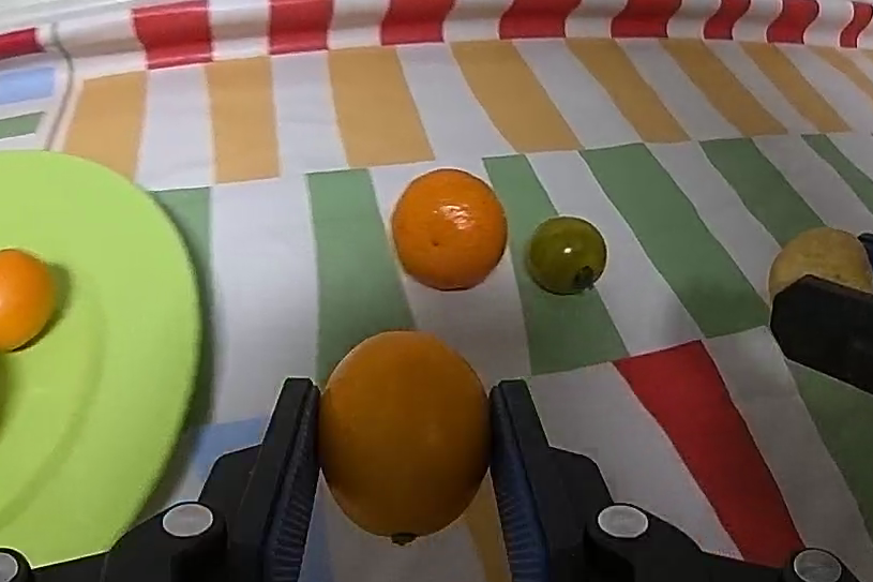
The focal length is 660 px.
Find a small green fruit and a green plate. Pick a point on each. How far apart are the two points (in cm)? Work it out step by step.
Small green fruit: pixel (567, 255), depth ≈ 22.3 cm
Green plate: pixel (110, 360), depth ≈ 19.2 cm
Gap across the image ≈ 15.3 cm
Depth gap = 22.3 − 19.2 = 3.1 cm
Total distance = √(gap across the image² + depth gap²) = √(15.3² + 3.1²) = 15.6 cm
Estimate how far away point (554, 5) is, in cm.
36.5
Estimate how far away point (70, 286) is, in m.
0.220
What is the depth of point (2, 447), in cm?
17.2
